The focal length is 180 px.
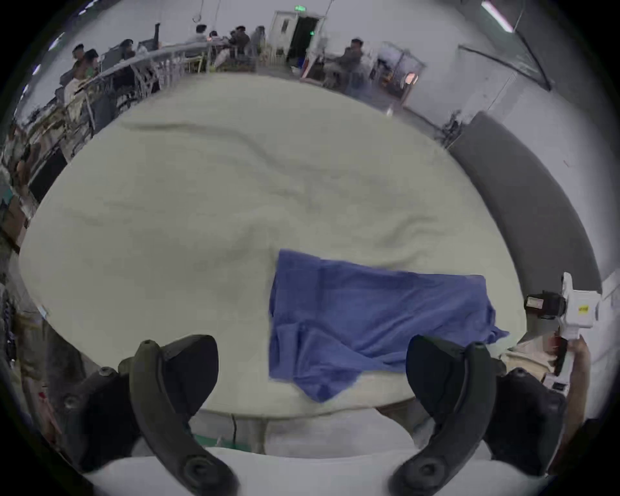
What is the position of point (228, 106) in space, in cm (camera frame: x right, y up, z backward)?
(-29.6, 51.5, -49.3)

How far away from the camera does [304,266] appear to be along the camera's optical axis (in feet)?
0.882

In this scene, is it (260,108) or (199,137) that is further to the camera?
(260,108)

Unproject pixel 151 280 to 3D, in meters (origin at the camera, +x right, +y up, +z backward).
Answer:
(-0.224, -0.045, -0.194)

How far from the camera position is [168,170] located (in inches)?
11.24

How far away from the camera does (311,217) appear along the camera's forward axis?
12.68 inches

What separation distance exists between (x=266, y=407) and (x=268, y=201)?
316mm

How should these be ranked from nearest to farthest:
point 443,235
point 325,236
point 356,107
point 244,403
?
point 244,403 → point 325,236 → point 443,235 → point 356,107

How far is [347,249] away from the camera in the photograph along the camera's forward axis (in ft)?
1.011

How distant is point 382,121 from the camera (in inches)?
34.20

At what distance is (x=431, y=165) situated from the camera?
2.519 feet

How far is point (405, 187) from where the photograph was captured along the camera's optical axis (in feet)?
1.652

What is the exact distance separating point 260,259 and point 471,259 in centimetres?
62.3

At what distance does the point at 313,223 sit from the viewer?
316mm

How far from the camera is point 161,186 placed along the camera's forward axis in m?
0.264

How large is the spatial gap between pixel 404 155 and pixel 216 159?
0.746 meters

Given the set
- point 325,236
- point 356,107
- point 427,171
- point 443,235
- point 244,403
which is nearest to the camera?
point 244,403

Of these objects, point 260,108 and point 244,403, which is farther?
point 260,108

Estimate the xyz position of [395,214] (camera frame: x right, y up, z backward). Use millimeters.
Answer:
(205, 81, -407)

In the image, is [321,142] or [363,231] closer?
[363,231]

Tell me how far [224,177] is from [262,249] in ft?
0.571

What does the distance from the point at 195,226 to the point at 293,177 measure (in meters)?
0.217

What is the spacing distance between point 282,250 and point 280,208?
0.270 feet
